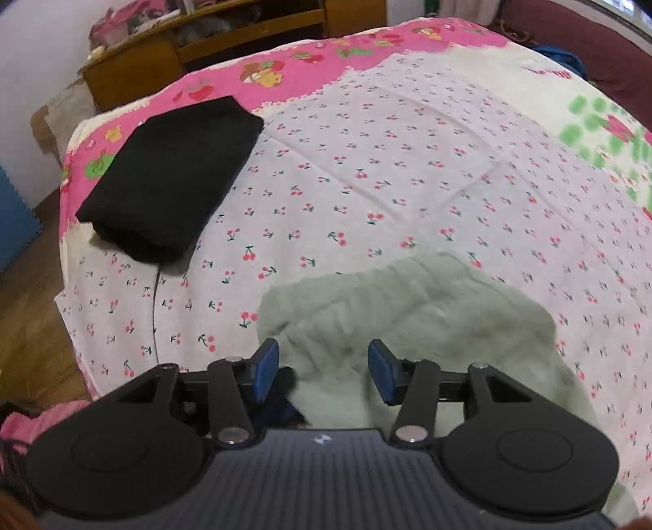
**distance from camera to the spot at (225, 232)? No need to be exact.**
It's about 29 cm away.

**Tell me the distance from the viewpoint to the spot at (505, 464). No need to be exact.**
That's 4 cm.

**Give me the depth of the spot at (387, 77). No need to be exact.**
Approximately 42 cm.

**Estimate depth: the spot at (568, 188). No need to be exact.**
Close to 29 cm.

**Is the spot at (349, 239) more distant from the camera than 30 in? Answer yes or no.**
no

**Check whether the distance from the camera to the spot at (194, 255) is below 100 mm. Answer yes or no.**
no

